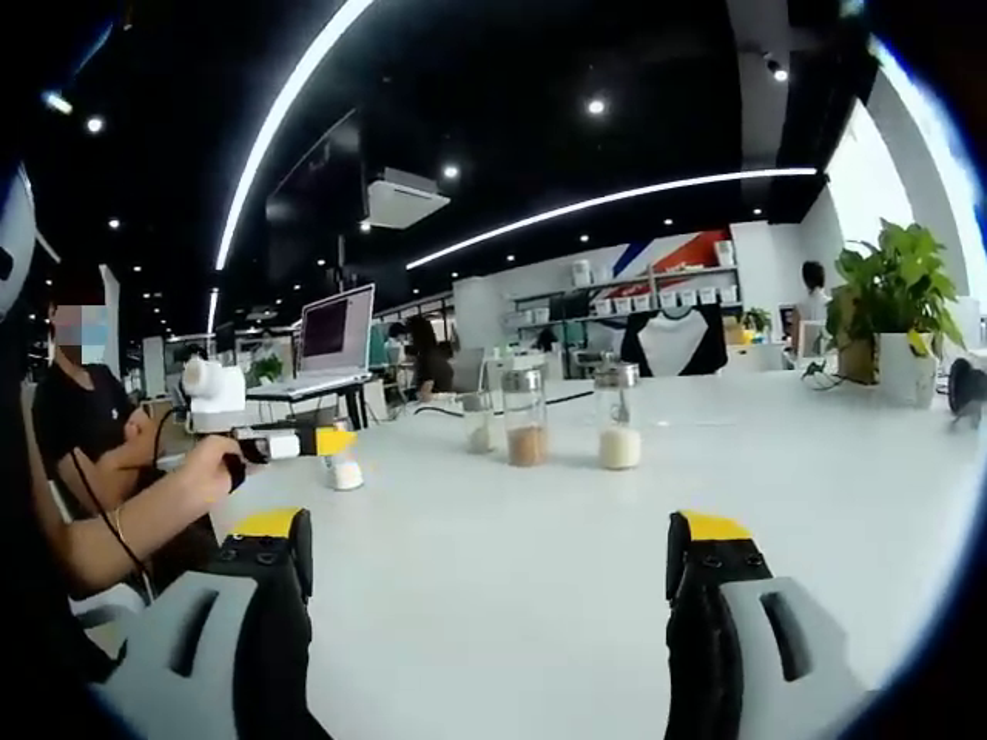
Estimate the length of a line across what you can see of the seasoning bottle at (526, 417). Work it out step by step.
Real size ≈ 5.3 cm
Edge pixels: (504, 419), (546, 416)
Size in pixels = √((546 - 504)² + (419 - 416)²) = 42 px
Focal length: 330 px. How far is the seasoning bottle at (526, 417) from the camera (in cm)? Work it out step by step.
Distance = focal length · real size / size in pixels = 330 · 5.3 / 42 = 41.6 cm
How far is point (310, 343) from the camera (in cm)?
90.8
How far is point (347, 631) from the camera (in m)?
0.13
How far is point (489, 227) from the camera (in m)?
4.63
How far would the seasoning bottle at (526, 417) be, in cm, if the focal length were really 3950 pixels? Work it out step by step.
Distance = focal length · real size / size in pixels = 3950 · 5.3 / 42 = 498.5 cm
